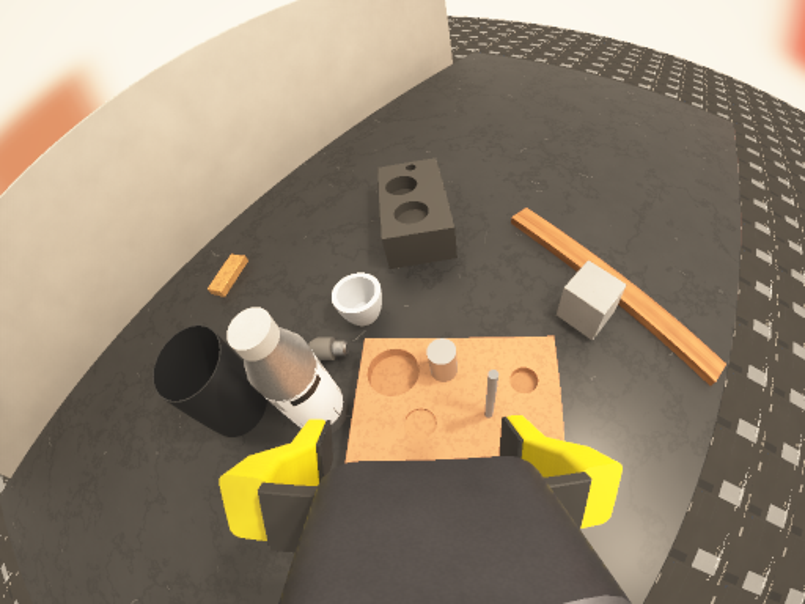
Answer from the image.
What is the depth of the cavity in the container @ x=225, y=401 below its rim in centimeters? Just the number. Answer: 8.2
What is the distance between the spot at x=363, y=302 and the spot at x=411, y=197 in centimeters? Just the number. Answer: 12.3
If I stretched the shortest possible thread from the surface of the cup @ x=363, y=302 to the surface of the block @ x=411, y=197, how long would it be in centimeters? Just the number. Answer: 3.5
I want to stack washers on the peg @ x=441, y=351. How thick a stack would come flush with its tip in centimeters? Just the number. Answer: 2.9
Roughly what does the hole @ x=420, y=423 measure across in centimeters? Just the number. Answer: 2.4
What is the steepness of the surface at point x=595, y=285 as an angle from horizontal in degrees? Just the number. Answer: 0
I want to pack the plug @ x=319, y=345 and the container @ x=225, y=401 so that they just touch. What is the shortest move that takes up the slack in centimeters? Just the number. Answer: 5.3
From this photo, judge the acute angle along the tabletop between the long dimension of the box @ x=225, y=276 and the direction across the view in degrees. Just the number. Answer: 72
